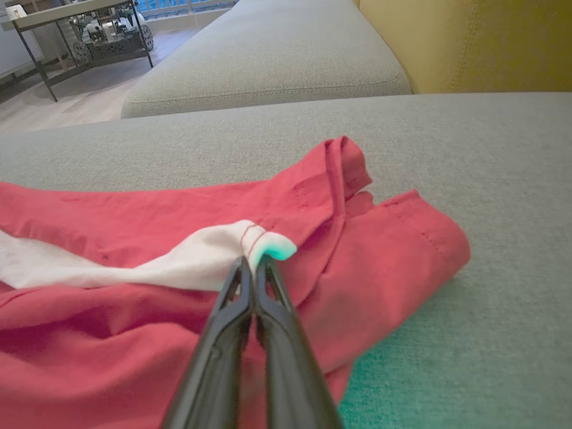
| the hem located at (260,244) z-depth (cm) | 10 |
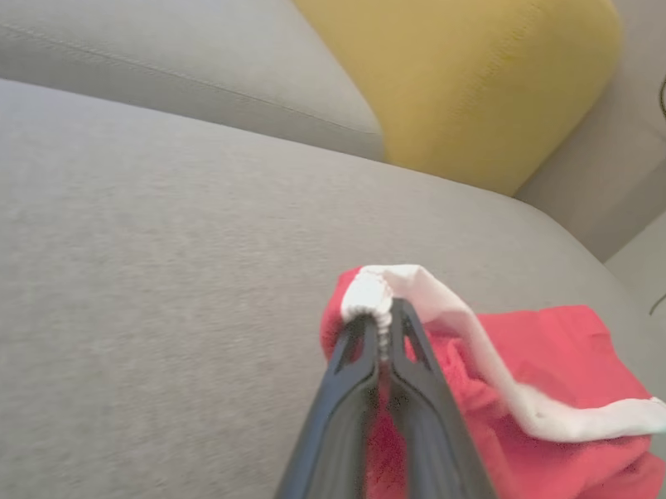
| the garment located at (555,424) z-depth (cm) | 17 |
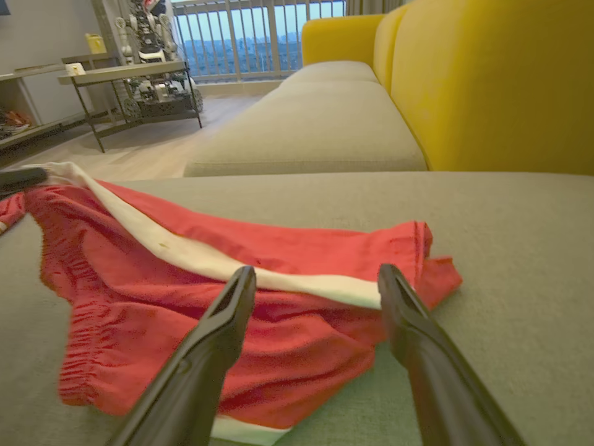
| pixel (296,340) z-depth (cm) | 18 |
